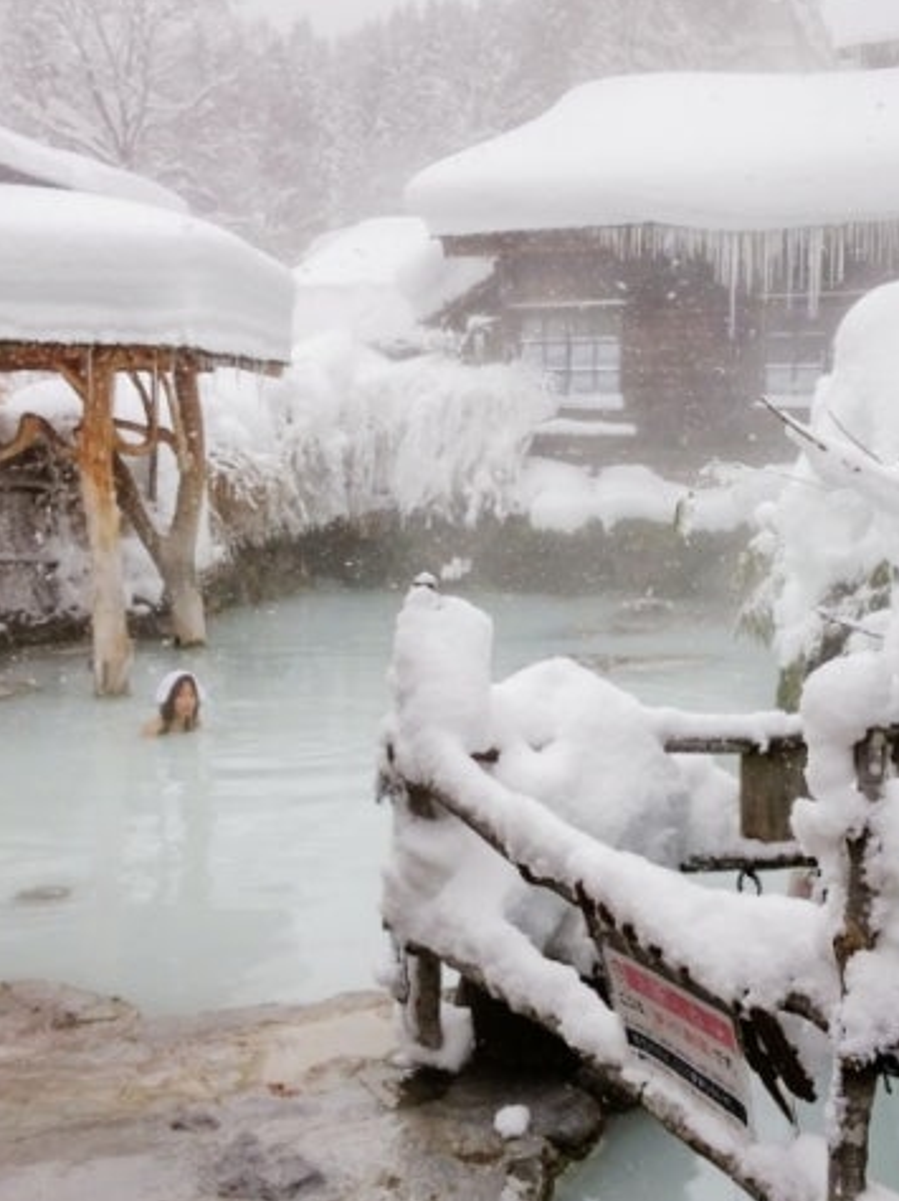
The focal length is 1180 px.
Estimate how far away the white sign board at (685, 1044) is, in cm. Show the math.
Opposite edges: (602, 943), (748, 1124)
True size ≈ 45.2 cm
Size in the image = √((748 − 602)² + (1124 − 943)²) = 233 px
Distance = focal length × true size ÷ size in the image = 1180 × 45.2 ÷ 233 = 228.9 cm
